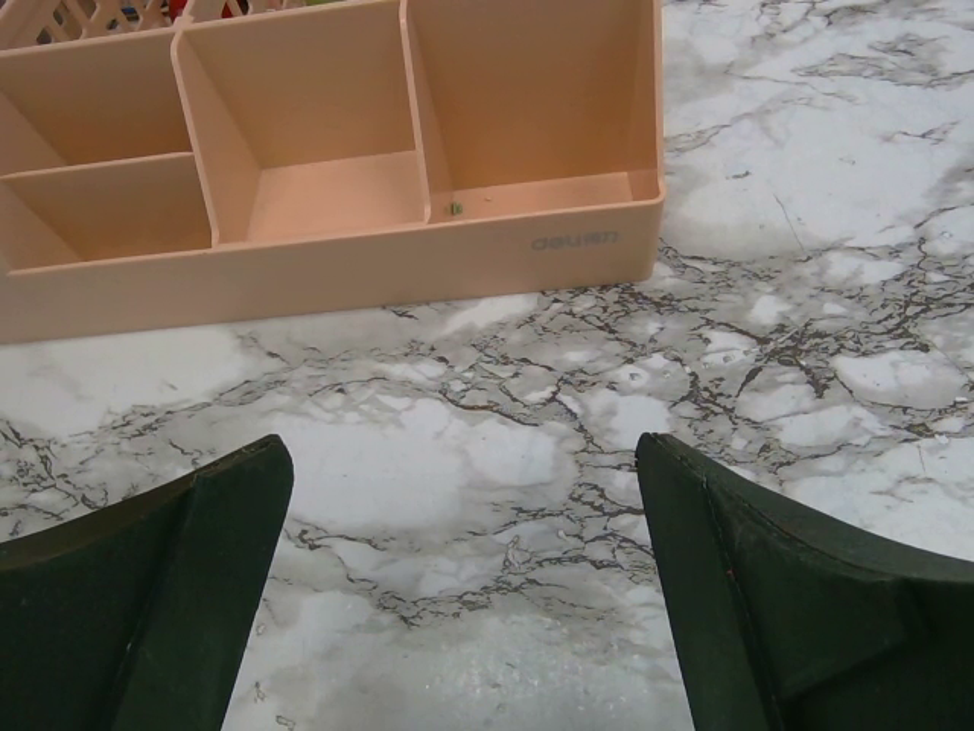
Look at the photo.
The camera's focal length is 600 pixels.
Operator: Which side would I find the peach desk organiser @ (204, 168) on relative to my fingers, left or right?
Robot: left
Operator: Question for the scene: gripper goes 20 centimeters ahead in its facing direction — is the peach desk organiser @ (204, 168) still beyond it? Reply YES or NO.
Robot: NO
